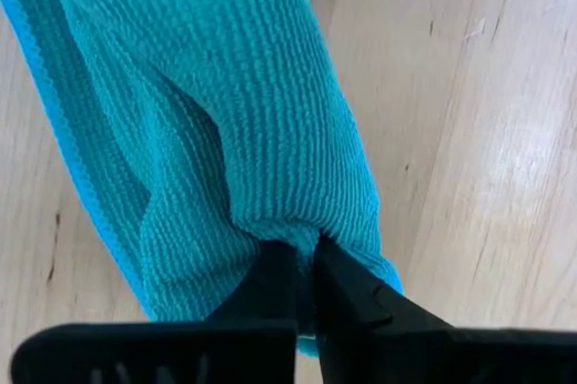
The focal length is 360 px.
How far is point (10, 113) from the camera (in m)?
0.09
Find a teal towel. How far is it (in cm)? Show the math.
Pixel: (198, 112)
Opposite edges: (75, 185), (336, 83)
Size in the image = √((336 − 75)² + (185 − 83)²) = 280 px
Real size ≈ 8.0 cm
Distance from the camera = focal length × real size / size in the image = 360 × 8.0 / 280 = 10.3 cm
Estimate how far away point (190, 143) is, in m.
0.10
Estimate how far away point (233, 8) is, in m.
0.10
